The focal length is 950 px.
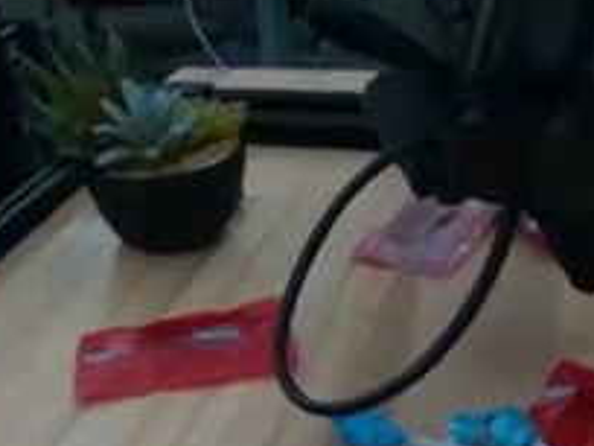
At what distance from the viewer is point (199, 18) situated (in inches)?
131.03

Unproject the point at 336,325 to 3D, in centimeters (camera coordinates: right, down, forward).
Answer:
(2.0, 5.5, 49.9)

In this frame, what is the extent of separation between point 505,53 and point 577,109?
0.093 ft

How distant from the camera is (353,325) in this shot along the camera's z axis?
49.8cm

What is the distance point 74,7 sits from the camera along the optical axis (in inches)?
139.15

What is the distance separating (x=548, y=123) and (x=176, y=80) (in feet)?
1.909

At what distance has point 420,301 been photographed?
51.6 cm

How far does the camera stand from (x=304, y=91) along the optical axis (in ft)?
2.624

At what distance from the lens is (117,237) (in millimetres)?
612

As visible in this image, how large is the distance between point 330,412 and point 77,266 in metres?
0.234

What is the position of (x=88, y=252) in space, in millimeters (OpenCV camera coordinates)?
(-131, 19, 594)

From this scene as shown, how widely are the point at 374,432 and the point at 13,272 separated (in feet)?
0.924

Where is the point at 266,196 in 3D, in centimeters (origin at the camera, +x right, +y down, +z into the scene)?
(-2.1, -1.6, 65.4)

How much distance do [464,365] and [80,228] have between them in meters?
0.288

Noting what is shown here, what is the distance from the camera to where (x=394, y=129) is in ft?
1.317

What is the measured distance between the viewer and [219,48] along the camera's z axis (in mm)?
3366

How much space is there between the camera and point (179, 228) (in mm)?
568

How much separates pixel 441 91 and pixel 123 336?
0.210m
